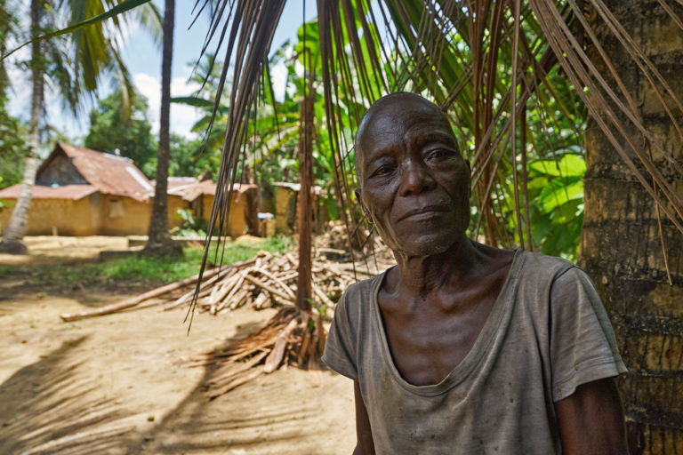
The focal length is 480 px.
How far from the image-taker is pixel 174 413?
12.0ft

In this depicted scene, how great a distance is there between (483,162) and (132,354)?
4577 millimetres

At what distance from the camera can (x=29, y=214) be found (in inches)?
706

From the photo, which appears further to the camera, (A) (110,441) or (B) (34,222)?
(B) (34,222)

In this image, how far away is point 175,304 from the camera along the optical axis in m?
6.77

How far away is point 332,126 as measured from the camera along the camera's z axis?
137 cm

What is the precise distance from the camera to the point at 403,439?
1.04m

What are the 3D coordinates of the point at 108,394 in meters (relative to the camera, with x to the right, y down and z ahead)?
(-1.92, 1.38, 3.95)

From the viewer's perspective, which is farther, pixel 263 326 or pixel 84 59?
pixel 84 59

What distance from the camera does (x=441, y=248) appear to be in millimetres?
1007

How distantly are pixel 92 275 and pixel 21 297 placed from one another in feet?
5.32

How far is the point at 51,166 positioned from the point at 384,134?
74.7ft

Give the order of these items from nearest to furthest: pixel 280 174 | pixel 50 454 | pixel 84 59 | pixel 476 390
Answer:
pixel 476 390
pixel 50 454
pixel 84 59
pixel 280 174

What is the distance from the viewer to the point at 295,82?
24.4 ft

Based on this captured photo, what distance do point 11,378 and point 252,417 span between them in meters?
2.42

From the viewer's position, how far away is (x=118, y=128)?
26859 mm

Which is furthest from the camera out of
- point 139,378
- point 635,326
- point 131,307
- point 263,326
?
point 131,307

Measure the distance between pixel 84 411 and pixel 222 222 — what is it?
337 centimetres

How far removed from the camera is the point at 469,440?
96 cm

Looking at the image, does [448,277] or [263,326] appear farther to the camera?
[263,326]

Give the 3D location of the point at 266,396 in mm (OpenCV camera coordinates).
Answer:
(-628, 1415, 3996)

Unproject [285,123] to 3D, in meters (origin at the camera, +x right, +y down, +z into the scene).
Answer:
(-0.86, -1.59, 7.27)

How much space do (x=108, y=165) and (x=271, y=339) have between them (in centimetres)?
1932
